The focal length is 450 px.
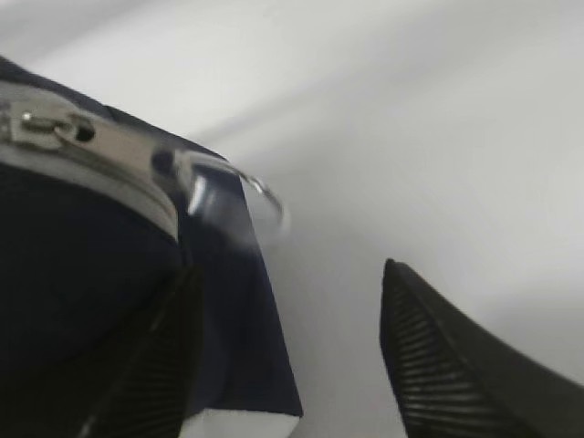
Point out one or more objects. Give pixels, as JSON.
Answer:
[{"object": "round pull ring", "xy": [262, 192]}]

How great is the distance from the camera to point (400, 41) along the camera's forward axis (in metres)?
0.292

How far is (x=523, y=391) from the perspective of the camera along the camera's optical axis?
0.215 feet

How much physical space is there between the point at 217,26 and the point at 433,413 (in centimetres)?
32.6

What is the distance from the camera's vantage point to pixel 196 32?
0.350 meters

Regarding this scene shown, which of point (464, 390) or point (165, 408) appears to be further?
point (165, 408)

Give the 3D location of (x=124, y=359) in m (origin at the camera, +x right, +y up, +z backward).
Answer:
(-0.028, -0.026, -0.076)

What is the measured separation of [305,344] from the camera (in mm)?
226

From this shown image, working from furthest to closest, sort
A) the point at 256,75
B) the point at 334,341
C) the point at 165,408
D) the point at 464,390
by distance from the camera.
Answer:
the point at 256,75
the point at 334,341
the point at 165,408
the point at 464,390

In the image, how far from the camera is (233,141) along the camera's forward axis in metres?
0.295

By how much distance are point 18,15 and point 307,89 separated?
0.318m

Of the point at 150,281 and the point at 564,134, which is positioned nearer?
the point at 150,281

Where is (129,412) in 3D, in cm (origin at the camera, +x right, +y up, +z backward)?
(-2.6, -3.3, -7.1)

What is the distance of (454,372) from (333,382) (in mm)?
154

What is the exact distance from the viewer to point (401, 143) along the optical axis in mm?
260

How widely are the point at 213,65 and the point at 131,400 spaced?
291 mm

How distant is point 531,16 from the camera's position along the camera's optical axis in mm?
273

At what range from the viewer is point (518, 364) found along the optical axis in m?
0.074
